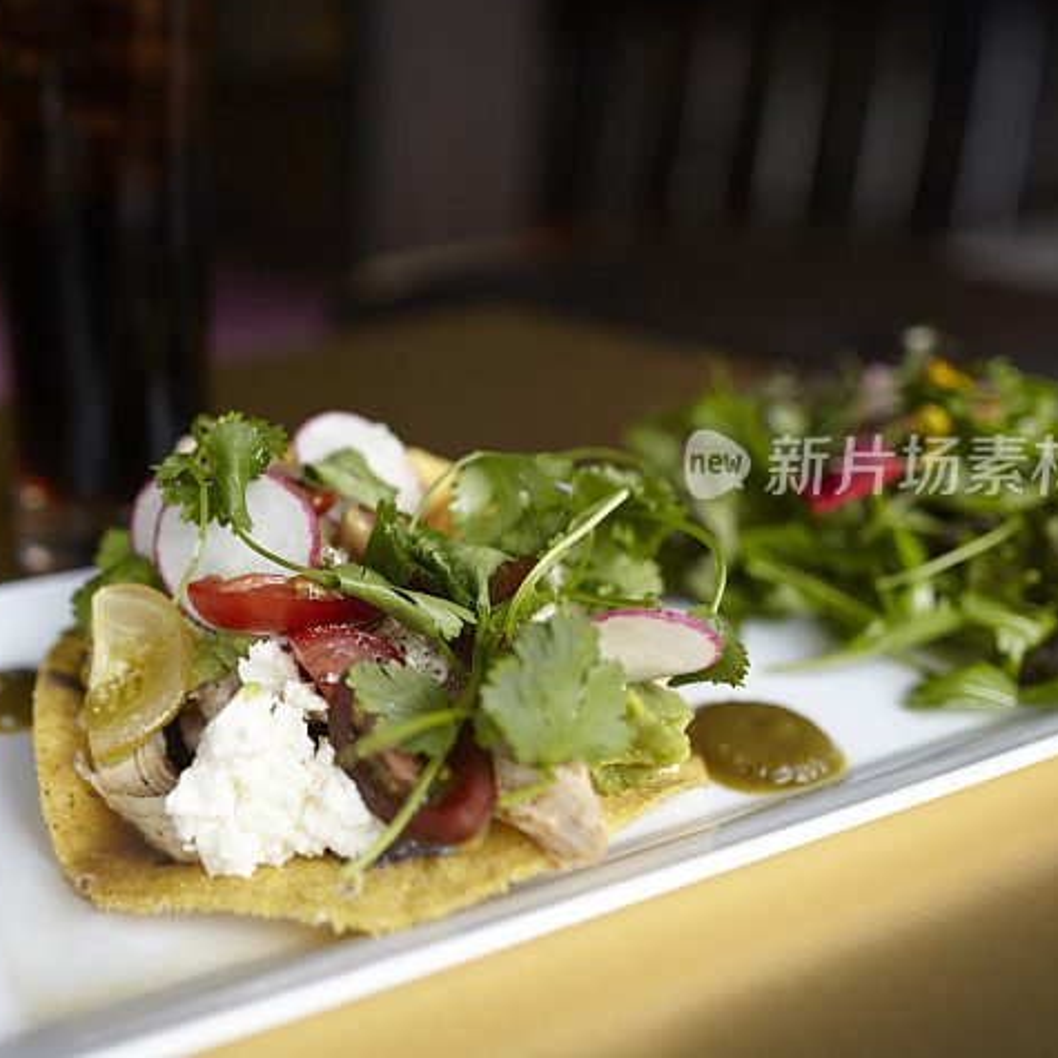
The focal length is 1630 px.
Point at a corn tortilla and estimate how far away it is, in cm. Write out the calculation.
Location: (281, 885)
Edges: (41, 811), (696, 785)
Span in the image = sqrt((696 - 41)**2 + (811 - 785)**2) = 656 px
Real span ~ 12.2 cm
Distance = focal length * real span / span in the image = 1630 * 12.2 / 656 = 30.3 cm
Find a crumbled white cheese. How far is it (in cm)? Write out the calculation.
Location: (268, 778)
Edges: (266, 640), (268, 863)
Span in the image = sqrt((268 - 266)**2 + (863 - 640)**2) = 223 px
Real span ~ 4.1 cm
Distance = focal length * real span / span in the image = 1630 * 4.1 / 223 = 30.0 cm
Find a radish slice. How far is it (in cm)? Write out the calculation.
Location: (230, 551)
Edges: (159, 564), (317, 513)
Span in the image = sqrt((317 - 159)**2 + (564 - 513)**2) = 166 px
Real span ~ 3.5 cm
Distance = focal length * real span / span in the image = 1630 * 3.5 / 166 = 34.4 cm
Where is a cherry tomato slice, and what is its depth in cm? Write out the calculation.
Location: (272, 604)
Edges: (190, 598), (377, 611)
Span in the image = sqrt((377 - 190)**2 + (611 - 598)**2) = 187 px
Real span ~ 3.8 cm
Distance = focal length * real span / span in the image = 1630 * 3.8 / 187 = 33.1 cm
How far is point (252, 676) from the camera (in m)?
0.319
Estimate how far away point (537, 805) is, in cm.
29.9
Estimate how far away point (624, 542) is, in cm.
38.0
